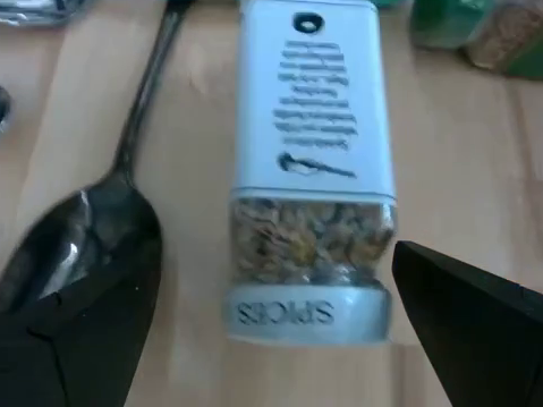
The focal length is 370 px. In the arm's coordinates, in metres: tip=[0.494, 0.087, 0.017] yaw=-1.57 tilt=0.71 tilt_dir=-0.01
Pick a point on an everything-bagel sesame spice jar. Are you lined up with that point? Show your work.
Everything-bagel sesame spice jar: pixel (310, 169)
Where the gripper would land, going straight down: (286, 264)
Offset right in the image: about 0.004 m
Offset up in the image: about 0.019 m
Image right, in the arm's axes = (cos(yaw), sin(yaw)) = (cos(-1.57), sin(-1.57)) = (0.001, -1.000)
Image up, in the arm's axes = (-sin(yaw), cos(yaw)) = (1.000, 0.001)
Move = offset right * image right + offset up * image up = 0.004 * (0.001, -1.000) + 0.019 * (1.000, 0.001) = (0.019, -0.004) m
Target = tip + move = (0.494, 0.087) + (0.019, -0.004) = (0.513, 0.083) m
Distance to move = sqrt(0.019^2 + (-0.004)^2) = 0.019 m
Lined up (within 0.02 m)? 0.019 < 0.02, so yes
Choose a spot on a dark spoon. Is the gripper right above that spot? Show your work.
Dark spoon: pixel (77, 248)
Where the gripper would land, going straight down: (286, 264)
Offset right in the image: about -0.059 m
Offset up in the image: about 0.002 m
Image right, in the arm's axes = (cos(yaw), sin(yaw)) = (cos(-1.57), sin(-1.57)) = (0.001, -1.000)
Image up, in the arm's axes = (-sin(yaw), cos(yaw)) = (1.000, 0.001)
Move = offset right * image right + offset up * image up = -0.059 * (0.001, -1.000) + 0.002 * (1.000, 0.001) = (0.002, 0.059) m
Target = tip + move = (0.494, 0.087) + (0.002, 0.059) = (0.496, 0.146) m
Distance to move = sqrt(0.002^2 + 0.059^2) = 0.059 m
Lined up (within 0.02 m)? 0.059 >= 0.02, so no
